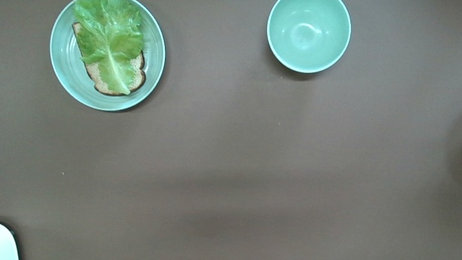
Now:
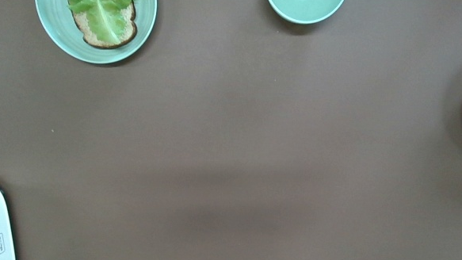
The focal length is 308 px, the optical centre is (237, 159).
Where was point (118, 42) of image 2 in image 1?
[127, 92]
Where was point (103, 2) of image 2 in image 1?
[114, 54]
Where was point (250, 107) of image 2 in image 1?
[255, 150]
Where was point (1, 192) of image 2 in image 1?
[11, 233]
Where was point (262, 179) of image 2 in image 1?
[268, 220]
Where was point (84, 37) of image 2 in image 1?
[95, 86]
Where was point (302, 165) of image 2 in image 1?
[307, 206]
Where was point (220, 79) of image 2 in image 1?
[226, 124]
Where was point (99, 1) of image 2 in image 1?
[110, 54]
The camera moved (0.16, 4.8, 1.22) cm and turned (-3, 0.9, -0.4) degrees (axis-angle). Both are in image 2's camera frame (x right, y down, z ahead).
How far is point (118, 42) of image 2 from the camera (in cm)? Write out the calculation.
Same point in image 1: (127, 92)
Lens distortion: small
Corrected for the turn = (127, 92) rotated by (3, -0.9, 0.4) degrees = (121, 74)
Disparity in y = 74 - 42 = 32 px
Pixels from centre = 74 - 159 = -85 px
Depth = (focal length * move down - pixels from centre * move ahead) / disparity = (308 * 4.8 - (-85) * 1.22) / 32 = (1478.4 - (-103.7)) / 32 = 1582.1 / 32 = 49.4 cm
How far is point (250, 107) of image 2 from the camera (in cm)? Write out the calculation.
Same point in image 1: (255, 150)
Lens distortion: small
Corrected for the turn = (255, 150) rotated by (3, -0.9, 0.4) degrees = (250, 134)
Disparity in y = 134 - 107 = 27 px
Pixels from centre = 134 - 159 = -25 px
Depth = (focal length * move down - pixels from centre * move ahead) / disparity = (308 * 4.8 - (-25) * 1.22) / 27 = (1478.4 - (-30.5)) / 27 = 1508.9 / 27 = 55.9 cm
